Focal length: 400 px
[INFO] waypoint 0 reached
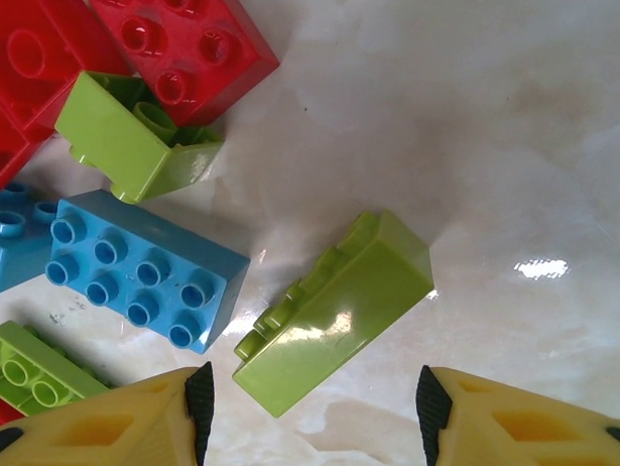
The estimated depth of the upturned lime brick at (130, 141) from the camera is 10.5 cm.
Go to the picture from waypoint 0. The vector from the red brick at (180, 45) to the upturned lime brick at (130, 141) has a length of 2.9 cm.
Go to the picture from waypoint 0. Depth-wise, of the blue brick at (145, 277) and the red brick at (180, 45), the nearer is the red brick.
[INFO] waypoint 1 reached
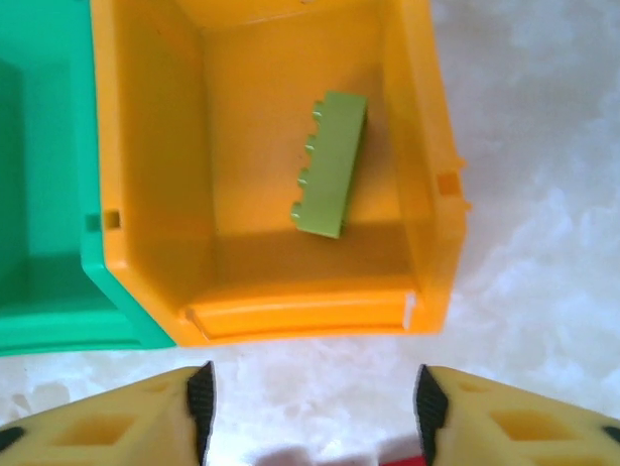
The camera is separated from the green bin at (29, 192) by 24.0 cm.
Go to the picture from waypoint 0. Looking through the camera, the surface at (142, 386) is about 7.8 cm away.
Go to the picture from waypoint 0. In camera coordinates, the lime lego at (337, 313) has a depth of 10.5 cm.
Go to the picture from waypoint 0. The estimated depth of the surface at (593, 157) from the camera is 10.7 cm.
